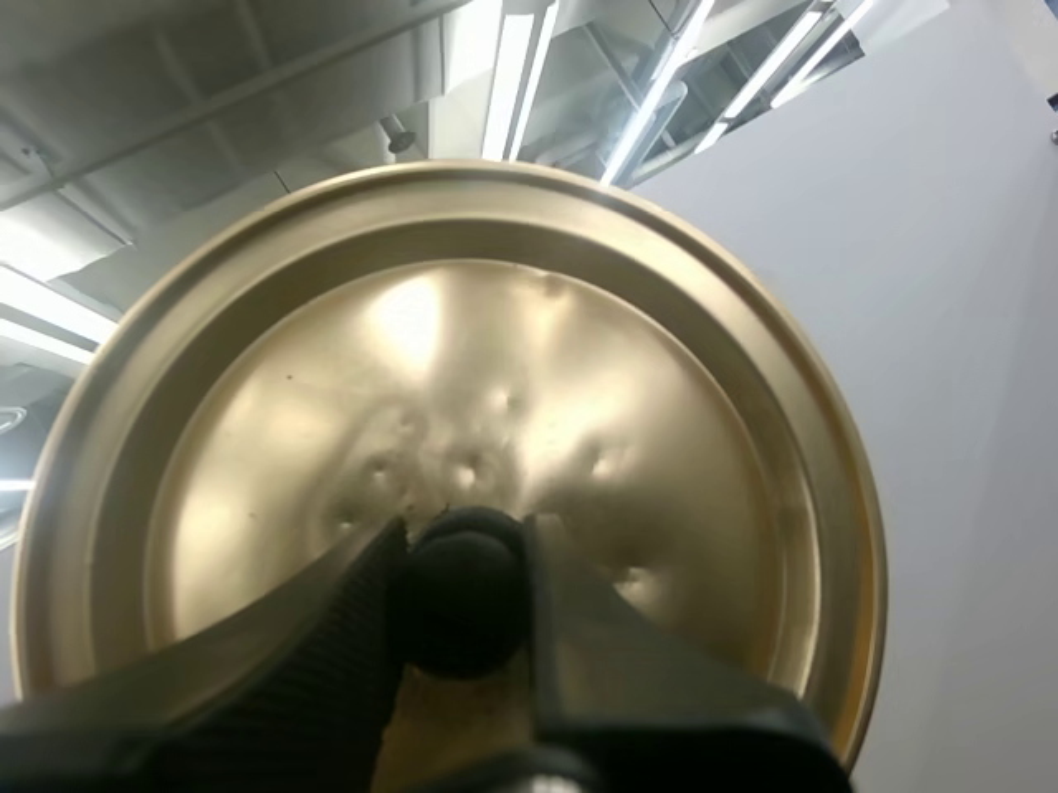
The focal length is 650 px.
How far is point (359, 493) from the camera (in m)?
0.15
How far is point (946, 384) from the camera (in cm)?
53.4
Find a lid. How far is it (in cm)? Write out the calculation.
Pixel: (420, 339)
Edge pixels: (63, 410), (870, 479)
Size in pixels = √((870 − 63)² + (479 − 410)²) = 810 px
Real size ≈ 17.9 cm
Depth = focal length × real size / size in pixels = 650 × 17.9 / 810 = 14.4 cm
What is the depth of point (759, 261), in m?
0.52
